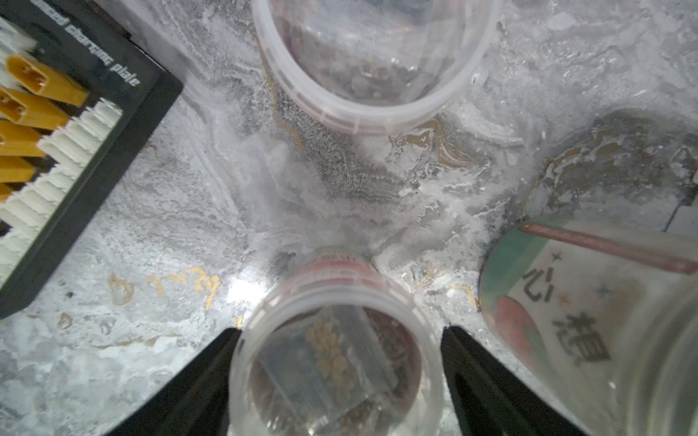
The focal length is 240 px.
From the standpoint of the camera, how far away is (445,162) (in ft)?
0.447

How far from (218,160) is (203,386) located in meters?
0.095

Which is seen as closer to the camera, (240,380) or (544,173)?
(240,380)

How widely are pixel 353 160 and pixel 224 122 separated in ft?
0.226

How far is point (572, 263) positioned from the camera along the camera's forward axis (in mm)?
102

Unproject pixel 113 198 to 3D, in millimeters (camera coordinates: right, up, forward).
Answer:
(-119, 3, 126)

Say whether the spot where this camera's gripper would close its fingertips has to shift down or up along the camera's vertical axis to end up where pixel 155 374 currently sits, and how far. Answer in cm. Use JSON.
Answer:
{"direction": "down", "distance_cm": 4.2}

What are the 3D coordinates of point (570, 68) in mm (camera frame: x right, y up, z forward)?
(126, 70, 135)

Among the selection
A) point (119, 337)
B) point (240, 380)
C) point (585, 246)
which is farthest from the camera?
point (119, 337)

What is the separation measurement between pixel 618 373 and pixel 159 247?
19.4cm

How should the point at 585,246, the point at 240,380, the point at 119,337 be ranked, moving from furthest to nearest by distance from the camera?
the point at 119,337
the point at 585,246
the point at 240,380

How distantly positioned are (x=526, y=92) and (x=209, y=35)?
6.70 inches

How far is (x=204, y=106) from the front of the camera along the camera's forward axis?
12.4 cm

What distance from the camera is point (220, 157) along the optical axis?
12.8 cm

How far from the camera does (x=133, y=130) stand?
0.372 ft

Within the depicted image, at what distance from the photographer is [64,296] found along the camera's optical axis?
0.132 metres

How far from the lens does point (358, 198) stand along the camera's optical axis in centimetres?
13.5

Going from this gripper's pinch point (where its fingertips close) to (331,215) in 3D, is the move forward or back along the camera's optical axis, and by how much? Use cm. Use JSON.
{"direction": "forward", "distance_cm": 4.1}

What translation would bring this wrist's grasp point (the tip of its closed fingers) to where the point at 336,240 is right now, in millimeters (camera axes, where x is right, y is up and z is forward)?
(-5, 31, 42)

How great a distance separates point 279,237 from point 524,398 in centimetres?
11.4

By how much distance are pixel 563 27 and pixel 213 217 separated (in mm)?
213

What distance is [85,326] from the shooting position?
13.5cm

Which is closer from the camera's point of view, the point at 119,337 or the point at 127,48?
the point at 127,48

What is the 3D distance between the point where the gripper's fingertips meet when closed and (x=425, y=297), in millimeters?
70

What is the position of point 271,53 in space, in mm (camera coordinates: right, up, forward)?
(-20, 39, 67)

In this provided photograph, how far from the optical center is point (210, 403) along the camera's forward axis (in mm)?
77
